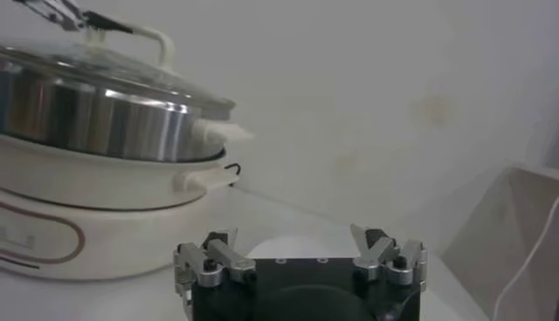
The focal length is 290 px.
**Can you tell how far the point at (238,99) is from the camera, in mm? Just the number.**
691

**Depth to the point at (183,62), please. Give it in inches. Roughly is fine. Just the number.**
27

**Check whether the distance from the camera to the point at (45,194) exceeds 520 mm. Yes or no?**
no

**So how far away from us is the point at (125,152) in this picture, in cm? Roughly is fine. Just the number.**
27

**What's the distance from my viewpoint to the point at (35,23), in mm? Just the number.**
739

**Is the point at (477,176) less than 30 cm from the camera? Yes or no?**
no

